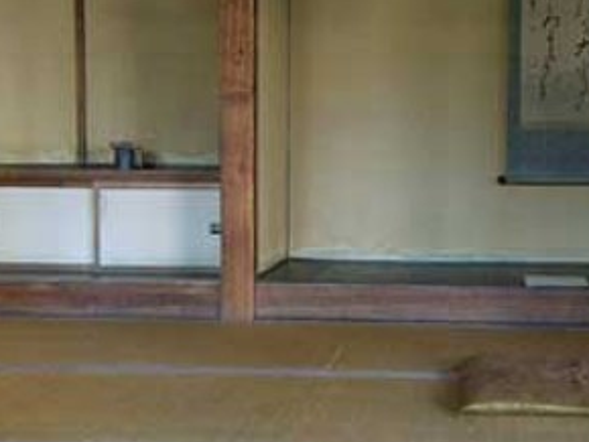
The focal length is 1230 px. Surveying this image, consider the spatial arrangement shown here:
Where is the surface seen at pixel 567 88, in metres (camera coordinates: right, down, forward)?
(1.29, -0.63, 5.73)

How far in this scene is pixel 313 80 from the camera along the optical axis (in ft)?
19.6

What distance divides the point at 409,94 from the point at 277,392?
8.28ft

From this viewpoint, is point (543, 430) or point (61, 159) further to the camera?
point (61, 159)

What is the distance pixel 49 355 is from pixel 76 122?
210cm

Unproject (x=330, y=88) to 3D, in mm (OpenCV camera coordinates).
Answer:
(174, -645, 5971)

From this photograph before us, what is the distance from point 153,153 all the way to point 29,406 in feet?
8.96

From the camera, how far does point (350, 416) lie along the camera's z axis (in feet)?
11.2

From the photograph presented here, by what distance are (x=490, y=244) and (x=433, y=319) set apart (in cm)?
103

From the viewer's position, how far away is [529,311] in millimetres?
4897

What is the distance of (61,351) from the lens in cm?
440

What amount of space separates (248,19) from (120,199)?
1084 millimetres

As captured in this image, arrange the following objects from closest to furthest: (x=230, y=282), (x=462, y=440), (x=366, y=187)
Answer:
(x=462, y=440)
(x=230, y=282)
(x=366, y=187)

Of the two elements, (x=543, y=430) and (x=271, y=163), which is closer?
(x=543, y=430)

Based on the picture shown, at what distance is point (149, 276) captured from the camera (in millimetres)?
5380

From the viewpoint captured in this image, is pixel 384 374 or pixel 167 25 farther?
pixel 167 25

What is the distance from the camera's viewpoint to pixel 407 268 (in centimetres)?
562

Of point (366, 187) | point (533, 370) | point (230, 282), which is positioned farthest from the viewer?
point (366, 187)

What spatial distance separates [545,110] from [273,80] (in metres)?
1.30

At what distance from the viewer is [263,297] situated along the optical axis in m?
5.11

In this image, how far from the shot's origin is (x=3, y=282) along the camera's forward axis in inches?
208

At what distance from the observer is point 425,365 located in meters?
4.11

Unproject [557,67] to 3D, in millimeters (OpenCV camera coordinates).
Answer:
(1239, -723, 5721)
